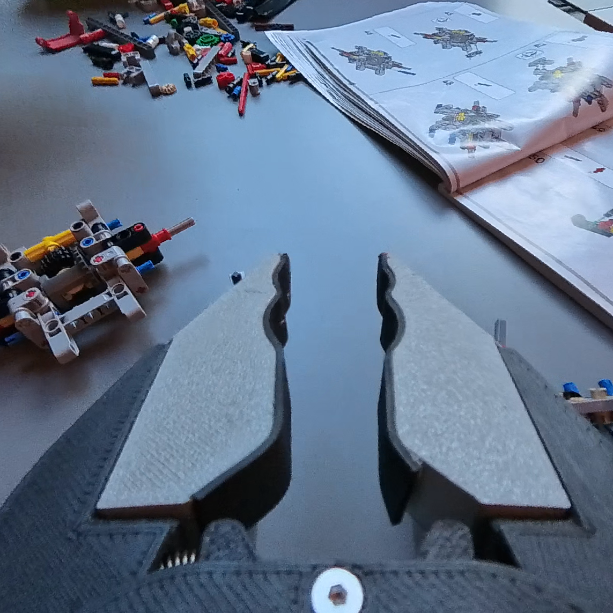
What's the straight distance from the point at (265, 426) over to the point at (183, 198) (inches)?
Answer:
9.3 in
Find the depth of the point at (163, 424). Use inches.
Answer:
3.1 in
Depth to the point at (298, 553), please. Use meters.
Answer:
0.156 m
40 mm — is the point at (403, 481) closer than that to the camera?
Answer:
Nope
